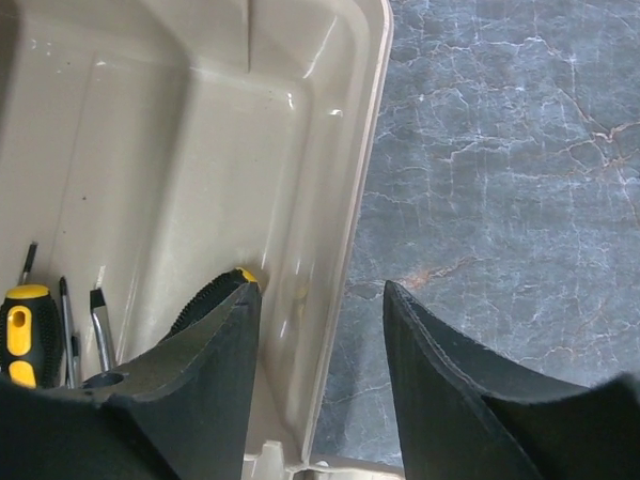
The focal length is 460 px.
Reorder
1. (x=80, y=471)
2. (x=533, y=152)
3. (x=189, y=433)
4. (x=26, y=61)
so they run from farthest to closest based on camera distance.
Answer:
1. (x=533, y=152)
2. (x=26, y=61)
3. (x=189, y=433)
4. (x=80, y=471)

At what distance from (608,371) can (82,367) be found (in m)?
0.313

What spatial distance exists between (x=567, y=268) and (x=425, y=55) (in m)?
0.156

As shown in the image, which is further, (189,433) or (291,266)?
(291,266)

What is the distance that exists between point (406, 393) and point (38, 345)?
0.194m

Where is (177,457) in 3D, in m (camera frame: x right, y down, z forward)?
(-0.020, 0.031, 0.066)

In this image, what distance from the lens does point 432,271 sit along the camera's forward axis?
26.9cm

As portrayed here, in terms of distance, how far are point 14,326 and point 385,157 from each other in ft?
0.676

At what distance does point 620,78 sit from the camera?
0.921 feet

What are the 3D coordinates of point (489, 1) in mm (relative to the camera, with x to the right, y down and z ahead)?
(99, -139, 266)

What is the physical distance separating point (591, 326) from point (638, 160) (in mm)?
108

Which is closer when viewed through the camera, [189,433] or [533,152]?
[189,433]

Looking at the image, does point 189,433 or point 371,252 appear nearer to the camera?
point 189,433

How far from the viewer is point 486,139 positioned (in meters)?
0.270

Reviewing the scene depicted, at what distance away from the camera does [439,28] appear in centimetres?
26.3

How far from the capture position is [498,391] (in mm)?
64

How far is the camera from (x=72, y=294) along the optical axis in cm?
24.2

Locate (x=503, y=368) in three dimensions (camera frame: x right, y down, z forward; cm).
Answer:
(3.2, 2.2, 7.9)

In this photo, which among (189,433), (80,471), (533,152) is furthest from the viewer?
(533,152)

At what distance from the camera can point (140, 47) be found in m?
0.239

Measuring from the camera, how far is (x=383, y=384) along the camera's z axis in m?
0.268

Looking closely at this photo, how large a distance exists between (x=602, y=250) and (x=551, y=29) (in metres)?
0.139

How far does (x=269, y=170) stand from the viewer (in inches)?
9.96
